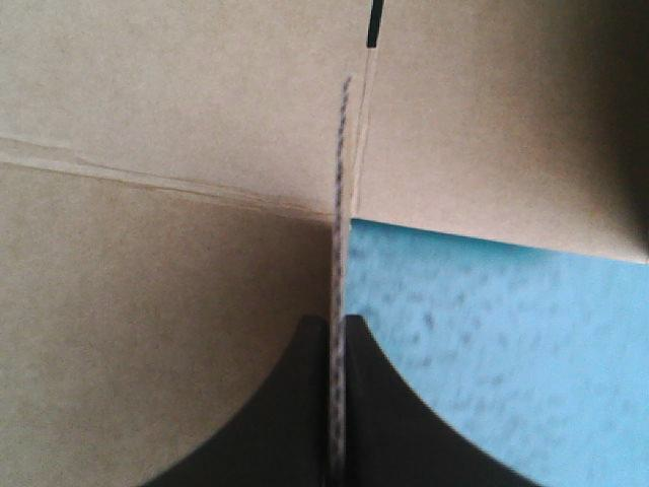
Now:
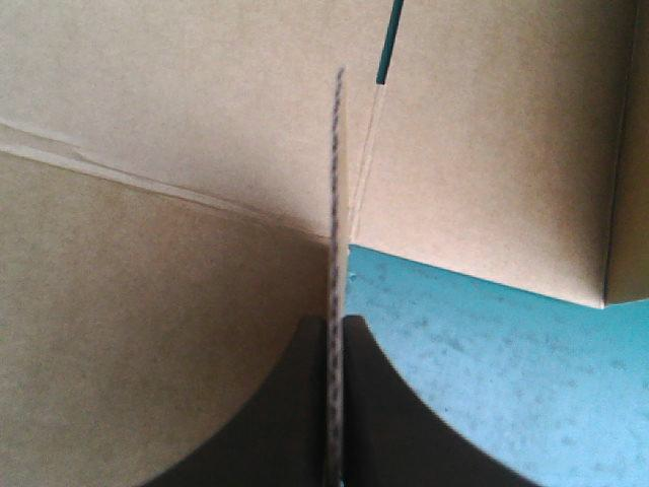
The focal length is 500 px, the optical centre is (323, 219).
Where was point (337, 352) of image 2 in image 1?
on the gripper
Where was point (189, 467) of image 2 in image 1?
on the gripper
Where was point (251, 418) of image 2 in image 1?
on the gripper
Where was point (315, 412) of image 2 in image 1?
on the gripper
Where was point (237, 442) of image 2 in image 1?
on the gripper
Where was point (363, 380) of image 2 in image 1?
on the gripper
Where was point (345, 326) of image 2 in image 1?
on the gripper
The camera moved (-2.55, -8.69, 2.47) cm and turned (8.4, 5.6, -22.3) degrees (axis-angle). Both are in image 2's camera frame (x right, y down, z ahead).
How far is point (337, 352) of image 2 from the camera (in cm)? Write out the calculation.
In image 1: it moves with the camera, so can't triangulate
Depth: about 10.3 cm
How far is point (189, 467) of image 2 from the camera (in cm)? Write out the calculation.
In image 1: it moves with the camera, so can't triangulate
Depth: about 6.3 cm
